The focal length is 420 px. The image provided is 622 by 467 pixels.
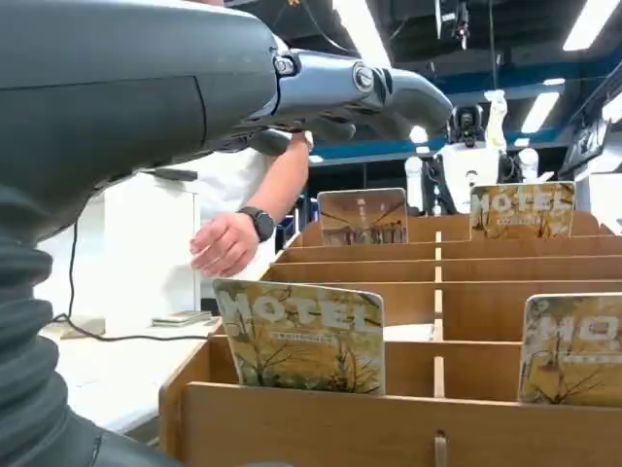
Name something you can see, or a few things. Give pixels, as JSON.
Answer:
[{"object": "box", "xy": [445, 428]}]

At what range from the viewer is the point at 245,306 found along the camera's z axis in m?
0.13

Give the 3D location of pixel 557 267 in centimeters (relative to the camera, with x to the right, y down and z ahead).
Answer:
(12.2, 1.7, 20.3)

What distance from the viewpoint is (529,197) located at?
0.23 meters

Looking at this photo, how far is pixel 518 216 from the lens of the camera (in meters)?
0.23

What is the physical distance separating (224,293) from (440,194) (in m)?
2.00

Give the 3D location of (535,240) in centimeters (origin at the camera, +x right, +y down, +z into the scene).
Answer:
(12.6, 0.4, 22.9)

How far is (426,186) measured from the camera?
6.586 feet

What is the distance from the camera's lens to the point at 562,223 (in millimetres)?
231

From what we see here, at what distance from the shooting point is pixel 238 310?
0.418 ft

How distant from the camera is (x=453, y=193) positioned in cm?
193.1

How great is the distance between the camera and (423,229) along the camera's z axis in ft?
0.89

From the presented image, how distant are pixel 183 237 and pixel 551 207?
640mm
